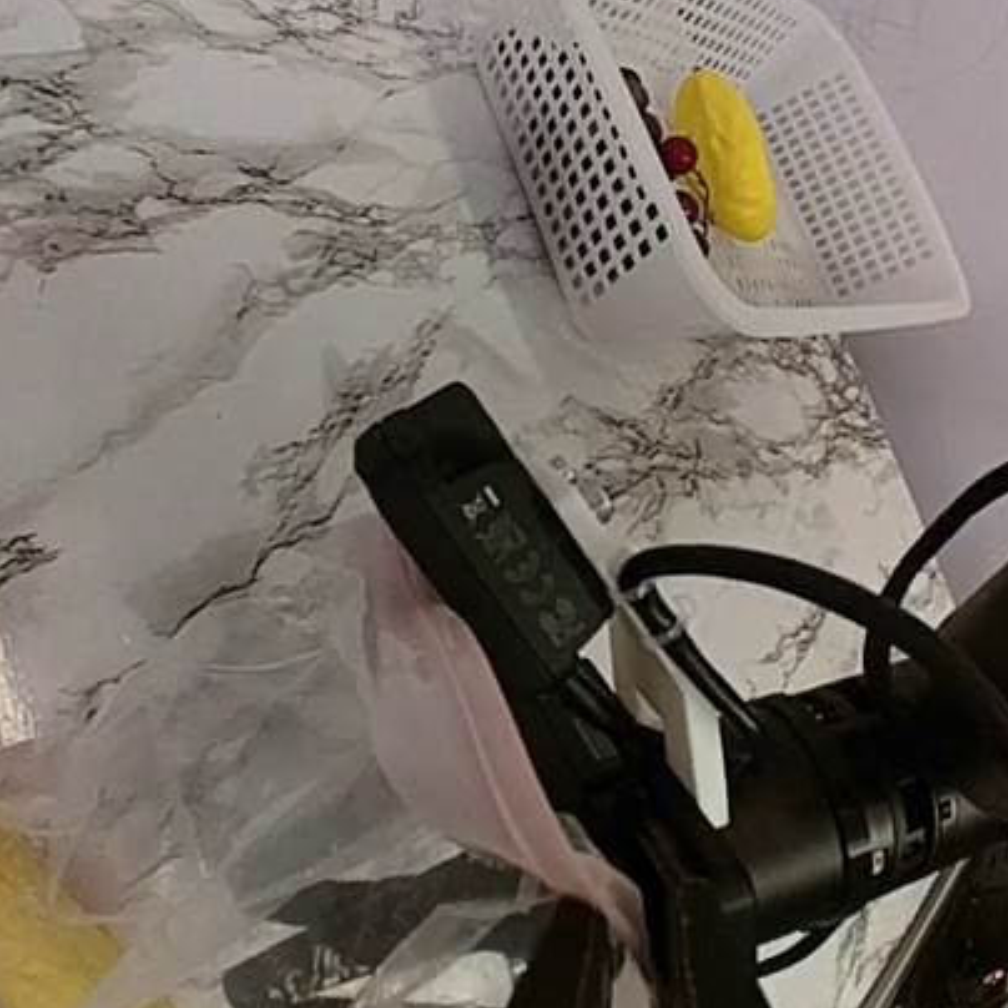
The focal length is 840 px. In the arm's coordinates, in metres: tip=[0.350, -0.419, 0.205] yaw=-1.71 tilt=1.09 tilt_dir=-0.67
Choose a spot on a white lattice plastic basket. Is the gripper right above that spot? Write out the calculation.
White lattice plastic basket: at (580, 28)
Going straight down, the gripper lands at: (203, 849)
Error right in the image: about 0.057 m
Error up in the image: about 0.318 m
Image right, in the arm's axes = (cos(yaw), sin(yaw)) = (cos(-1.71), sin(-1.71)) = (-0.139, -0.990)
Image up, in the arm's axes = (-sin(yaw), cos(yaw)) = (0.990, -0.139)
Move = error right * image right + error up * image up = 0.057 * (-0.139, -0.990) + 0.318 * (0.990, -0.139) = (0.307, -0.101) m
Target = tip + move = (0.350, -0.419) + (0.307, -0.101) = (0.657, -0.520) m
Distance to move = sqrt(0.307^2 + (-0.101)^2) = 0.323 m
Lined up (within 0.02 m)? 0.323 >= 0.02, so no
